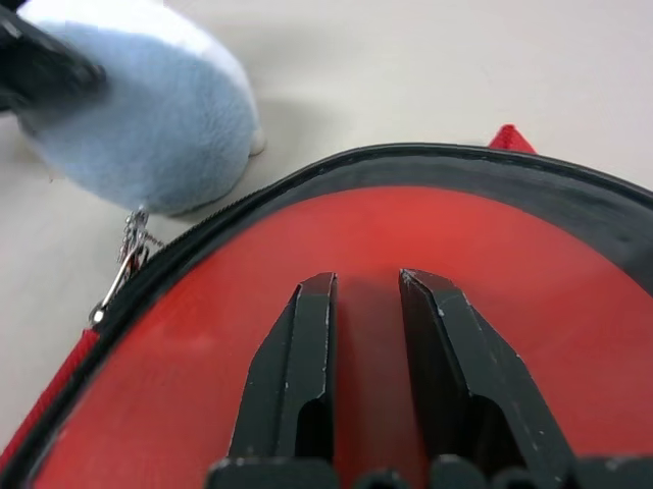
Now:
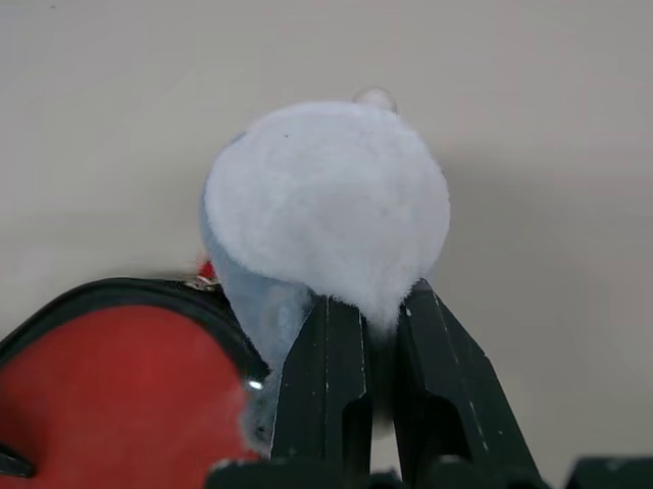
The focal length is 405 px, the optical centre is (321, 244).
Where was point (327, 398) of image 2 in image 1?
on the gripper
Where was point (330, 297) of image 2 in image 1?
moved
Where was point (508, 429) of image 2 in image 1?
on the gripper
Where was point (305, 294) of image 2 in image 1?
moved
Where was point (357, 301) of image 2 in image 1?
moved
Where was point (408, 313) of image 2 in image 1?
on the gripper
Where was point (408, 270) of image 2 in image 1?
moved
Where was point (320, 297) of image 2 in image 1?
moved
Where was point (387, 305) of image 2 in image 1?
moved
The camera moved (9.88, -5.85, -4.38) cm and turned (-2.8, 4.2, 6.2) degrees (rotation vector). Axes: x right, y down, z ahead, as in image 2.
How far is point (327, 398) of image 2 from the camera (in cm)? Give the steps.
In image 1: it moves with the camera, so can't triangulate
Estimated depth ≈ 6.0 cm
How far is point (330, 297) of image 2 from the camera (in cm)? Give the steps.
In image 1: it moved, so can't triangulate
Estimated depth ≈ 7.2 cm
